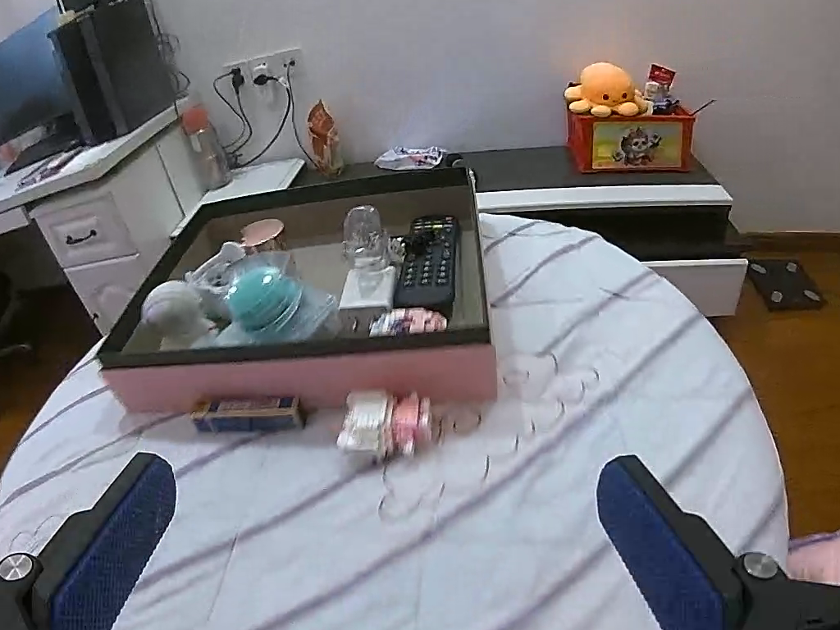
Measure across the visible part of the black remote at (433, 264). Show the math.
True span ≈ 4.5 cm
Edge pixels: (402, 260), (456, 267)
Span in pixels = √((456 − 402)² + (267 − 260)²) = 54 px
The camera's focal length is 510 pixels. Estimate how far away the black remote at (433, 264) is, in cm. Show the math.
Depth = focal length × true span / span in pixels = 510 × 4.5 / 54 = 42.5 cm
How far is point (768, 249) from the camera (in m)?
1.412
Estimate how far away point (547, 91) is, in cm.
129.0
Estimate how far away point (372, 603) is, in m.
0.221
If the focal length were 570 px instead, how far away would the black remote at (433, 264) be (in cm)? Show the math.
Depth = focal length × true span / span in pixels = 570 × 4.5 / 54 = 47.5 cm
